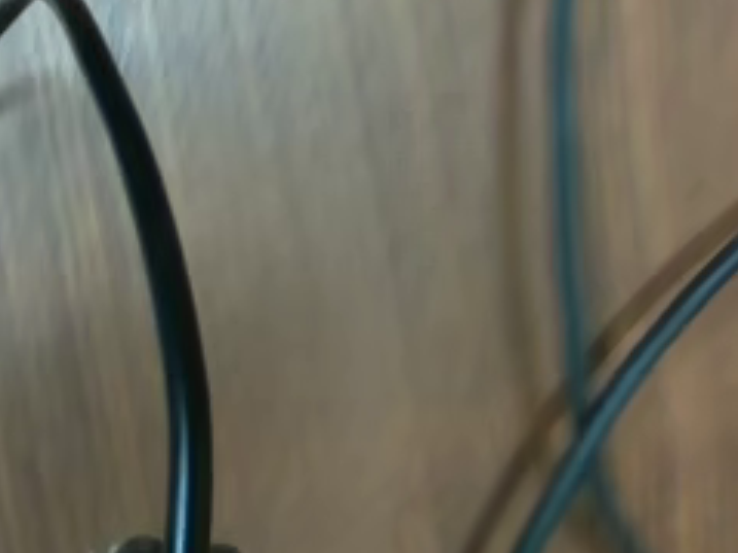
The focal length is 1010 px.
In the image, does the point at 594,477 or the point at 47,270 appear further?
the point at 594,477

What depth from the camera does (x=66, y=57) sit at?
0.17 meters

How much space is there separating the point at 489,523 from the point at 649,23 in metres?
0.10

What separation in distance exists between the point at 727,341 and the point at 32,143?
132 mm

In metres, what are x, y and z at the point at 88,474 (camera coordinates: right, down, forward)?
(-0.049, 0.035, 0.172)

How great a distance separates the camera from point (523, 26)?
0.19m

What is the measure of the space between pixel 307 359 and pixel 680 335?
0.227 ft

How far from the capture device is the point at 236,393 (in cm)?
17.8

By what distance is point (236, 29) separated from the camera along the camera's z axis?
0.568 ft

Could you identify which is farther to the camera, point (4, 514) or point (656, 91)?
point (656, 91)

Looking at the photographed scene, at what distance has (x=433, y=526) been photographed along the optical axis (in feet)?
0.61

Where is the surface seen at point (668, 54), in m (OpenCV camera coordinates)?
(0.053, -0.041, 0.193)

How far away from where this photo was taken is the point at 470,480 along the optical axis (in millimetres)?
188

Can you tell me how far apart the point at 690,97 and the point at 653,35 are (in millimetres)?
13

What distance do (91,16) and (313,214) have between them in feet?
0.17

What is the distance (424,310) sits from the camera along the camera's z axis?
0.18 metres

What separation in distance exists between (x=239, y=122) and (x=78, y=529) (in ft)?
0.25

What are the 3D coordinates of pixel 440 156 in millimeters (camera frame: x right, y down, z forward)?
(12, -22, 184)

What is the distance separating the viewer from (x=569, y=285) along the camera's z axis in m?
0.19

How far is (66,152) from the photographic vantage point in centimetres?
16.8
